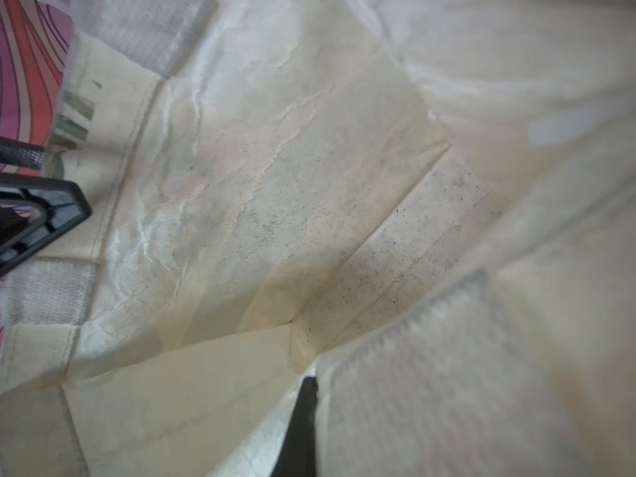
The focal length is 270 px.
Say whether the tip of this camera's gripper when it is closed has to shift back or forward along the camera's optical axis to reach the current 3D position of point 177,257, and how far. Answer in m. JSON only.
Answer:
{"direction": "forward", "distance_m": 0.091}

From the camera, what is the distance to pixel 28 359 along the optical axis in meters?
0.155

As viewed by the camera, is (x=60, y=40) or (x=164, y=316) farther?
(x=60, y=40)

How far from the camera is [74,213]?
0.387ft

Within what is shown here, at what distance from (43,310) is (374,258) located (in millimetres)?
261

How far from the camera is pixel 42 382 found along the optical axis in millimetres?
164

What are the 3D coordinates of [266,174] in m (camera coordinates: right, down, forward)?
(-0.037, -0.042, 0.190)

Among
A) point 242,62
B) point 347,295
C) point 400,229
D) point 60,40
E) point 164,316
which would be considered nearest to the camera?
point 242,62

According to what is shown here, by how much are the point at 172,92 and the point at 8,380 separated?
0.176 m

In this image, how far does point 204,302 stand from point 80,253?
0.094 m

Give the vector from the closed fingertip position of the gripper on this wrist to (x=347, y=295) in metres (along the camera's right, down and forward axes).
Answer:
(0.034, 0.012, 0.213)

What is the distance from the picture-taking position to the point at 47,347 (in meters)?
0.160

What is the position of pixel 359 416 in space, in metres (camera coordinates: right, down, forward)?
(0.012, 0.047, 0.075)

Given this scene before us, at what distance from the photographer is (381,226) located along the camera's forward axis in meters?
0.291

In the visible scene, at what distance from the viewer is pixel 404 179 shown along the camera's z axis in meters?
0.265

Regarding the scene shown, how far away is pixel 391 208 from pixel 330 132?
0.115m

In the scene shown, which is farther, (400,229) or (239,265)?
(400,229)

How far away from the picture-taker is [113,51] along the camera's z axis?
11.2cm

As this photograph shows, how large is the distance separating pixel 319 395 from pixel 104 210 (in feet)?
0.465

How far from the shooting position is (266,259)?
24.2cm

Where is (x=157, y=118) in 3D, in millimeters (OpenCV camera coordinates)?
(-79, -55, 131)

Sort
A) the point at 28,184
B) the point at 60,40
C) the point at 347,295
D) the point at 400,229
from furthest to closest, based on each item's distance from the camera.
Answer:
the point at 60,40 > the point at 347,295 > the point at 400,229 > the point at 28,184

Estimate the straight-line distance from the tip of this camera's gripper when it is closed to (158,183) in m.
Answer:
0.132

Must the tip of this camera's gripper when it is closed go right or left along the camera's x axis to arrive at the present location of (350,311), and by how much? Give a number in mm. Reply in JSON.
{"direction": "right", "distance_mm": 37}

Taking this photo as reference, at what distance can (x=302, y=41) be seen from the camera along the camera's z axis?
0.131m

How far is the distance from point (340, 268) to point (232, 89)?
0.679 feet

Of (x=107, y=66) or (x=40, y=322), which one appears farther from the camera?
(x=40, y=322)
